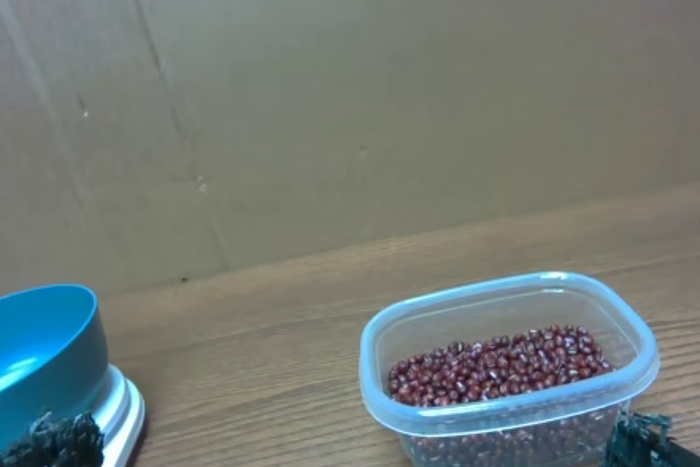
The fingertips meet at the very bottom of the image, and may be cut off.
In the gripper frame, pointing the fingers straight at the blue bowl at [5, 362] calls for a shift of 29.1 cm left and 18.3 cm down.
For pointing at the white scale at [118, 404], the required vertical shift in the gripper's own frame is down.
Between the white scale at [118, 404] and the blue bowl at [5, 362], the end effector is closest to the white scale.
